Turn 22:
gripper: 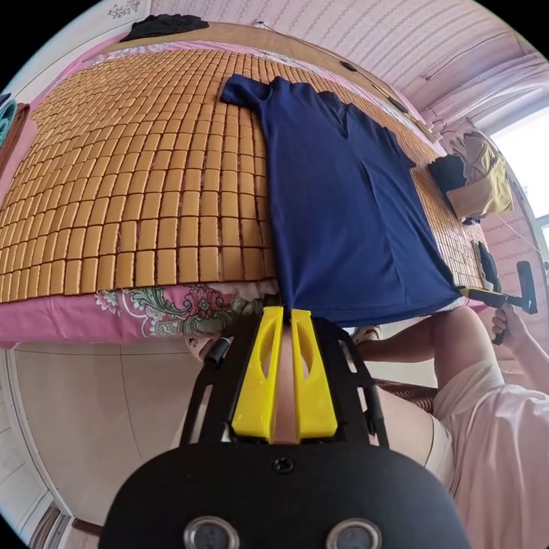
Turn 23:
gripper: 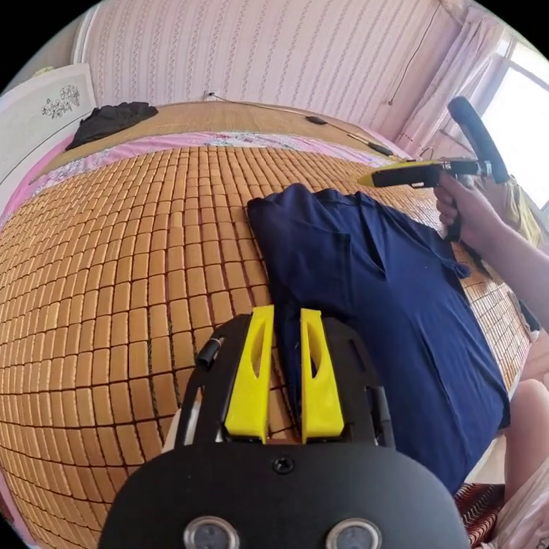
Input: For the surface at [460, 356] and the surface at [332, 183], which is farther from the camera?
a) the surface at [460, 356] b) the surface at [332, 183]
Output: b)
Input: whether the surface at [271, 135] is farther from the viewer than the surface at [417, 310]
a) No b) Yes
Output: b)
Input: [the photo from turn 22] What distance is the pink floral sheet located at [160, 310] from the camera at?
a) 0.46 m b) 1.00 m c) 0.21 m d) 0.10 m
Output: c)
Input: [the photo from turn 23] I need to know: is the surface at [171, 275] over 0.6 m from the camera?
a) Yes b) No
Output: b)
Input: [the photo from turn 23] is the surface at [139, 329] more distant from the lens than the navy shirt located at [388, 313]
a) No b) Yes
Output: a)
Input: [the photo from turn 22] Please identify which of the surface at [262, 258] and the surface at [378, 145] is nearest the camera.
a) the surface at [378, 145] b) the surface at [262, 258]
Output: b)
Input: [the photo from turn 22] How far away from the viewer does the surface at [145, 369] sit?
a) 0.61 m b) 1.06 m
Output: a)
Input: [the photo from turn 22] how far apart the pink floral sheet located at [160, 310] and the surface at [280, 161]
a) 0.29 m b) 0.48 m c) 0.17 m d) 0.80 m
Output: a)
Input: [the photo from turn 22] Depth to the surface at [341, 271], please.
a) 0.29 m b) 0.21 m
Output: a)
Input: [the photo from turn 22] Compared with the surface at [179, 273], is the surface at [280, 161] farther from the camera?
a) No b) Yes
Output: b)
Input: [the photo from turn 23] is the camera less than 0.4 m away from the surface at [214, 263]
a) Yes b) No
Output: a)
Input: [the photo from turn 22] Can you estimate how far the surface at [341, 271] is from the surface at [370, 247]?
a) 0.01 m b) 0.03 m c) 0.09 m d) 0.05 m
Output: c)
